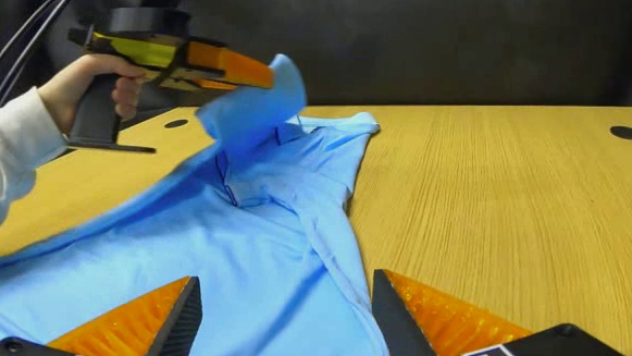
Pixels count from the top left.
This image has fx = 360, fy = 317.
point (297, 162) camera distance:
42.6 cm
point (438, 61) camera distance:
56.8 cm
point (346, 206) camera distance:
33.3 cm
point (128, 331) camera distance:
9.5 cm
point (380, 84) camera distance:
63.1 cm
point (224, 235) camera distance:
30.8 cm
